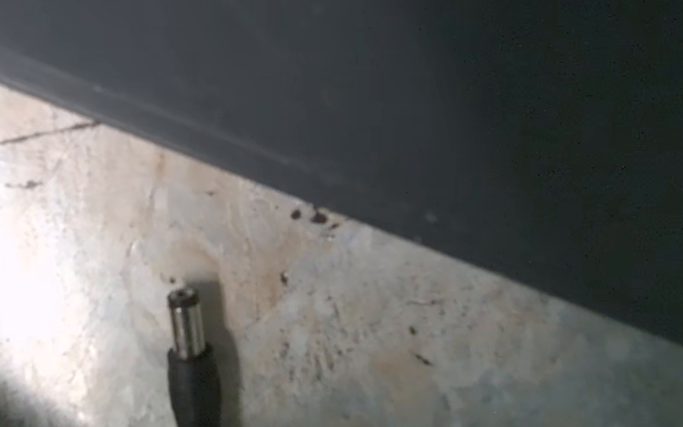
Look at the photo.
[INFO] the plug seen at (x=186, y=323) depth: 3.4 inches
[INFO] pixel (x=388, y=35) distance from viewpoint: 2.5 inches
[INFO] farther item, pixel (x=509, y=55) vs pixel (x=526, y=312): pixel (x=526, y=312)
